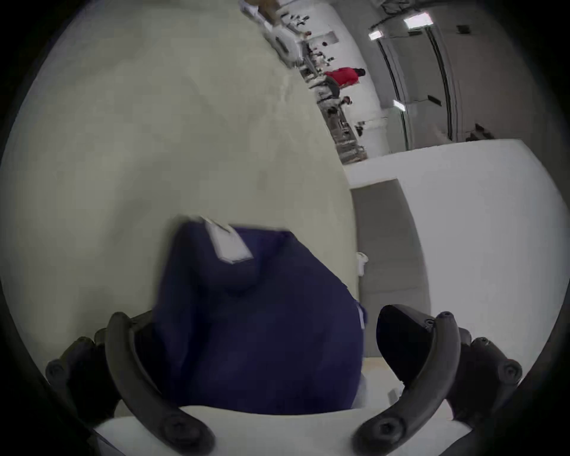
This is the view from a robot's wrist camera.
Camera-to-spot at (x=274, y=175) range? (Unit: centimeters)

21.8 cm.

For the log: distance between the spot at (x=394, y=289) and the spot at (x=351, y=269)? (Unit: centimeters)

It's about 28.1 cm.

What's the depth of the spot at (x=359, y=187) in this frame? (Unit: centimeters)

Approximately 116.7 cm.

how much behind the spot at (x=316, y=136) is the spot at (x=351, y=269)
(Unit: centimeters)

12.1 cm more distance.

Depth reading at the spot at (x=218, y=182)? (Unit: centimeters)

It's 13.1 cm away.

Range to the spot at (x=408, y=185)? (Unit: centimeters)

Depth: 101.7 cm.

